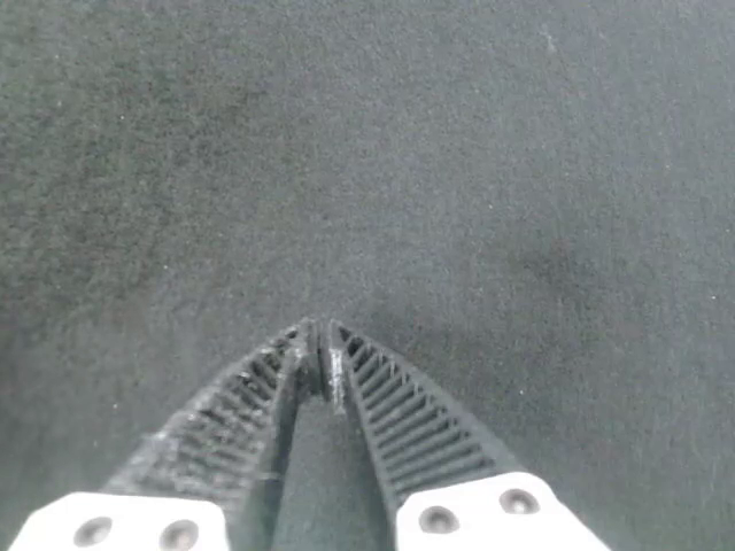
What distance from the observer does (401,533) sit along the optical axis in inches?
2.87

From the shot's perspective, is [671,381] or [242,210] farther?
[671,381]

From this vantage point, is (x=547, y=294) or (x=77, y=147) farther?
(x=547, y=294)

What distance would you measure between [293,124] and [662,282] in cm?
15.8

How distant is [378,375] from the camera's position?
0.367 ft

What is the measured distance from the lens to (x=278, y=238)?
0.177 metres

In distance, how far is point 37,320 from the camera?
0.152 m

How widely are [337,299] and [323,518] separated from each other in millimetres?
68

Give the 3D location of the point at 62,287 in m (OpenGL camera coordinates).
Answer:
(-0.094, -0.003, -0.156)

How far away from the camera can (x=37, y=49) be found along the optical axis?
17.6 cm

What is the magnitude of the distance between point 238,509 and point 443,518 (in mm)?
31

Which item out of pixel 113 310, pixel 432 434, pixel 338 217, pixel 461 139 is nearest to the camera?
pixel 432 434

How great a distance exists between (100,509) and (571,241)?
0.596 feet

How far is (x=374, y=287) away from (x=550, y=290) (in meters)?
0.069

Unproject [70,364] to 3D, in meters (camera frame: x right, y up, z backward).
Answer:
(-0.089, -0.026, -0.151)

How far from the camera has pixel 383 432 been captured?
3.82 inches

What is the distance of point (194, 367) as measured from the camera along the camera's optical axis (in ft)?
0.520

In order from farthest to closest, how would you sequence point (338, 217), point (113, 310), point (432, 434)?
point (338, 217) → point (113, 310) → point (432, 434)

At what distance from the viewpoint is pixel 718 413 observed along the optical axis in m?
0.198

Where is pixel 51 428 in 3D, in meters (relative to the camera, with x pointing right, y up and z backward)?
(-0.091, -0.043, -0.145)

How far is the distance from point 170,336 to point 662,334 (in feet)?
0.590

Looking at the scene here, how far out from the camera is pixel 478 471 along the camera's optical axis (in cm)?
8.6

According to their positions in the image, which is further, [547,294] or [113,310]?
[547,294]
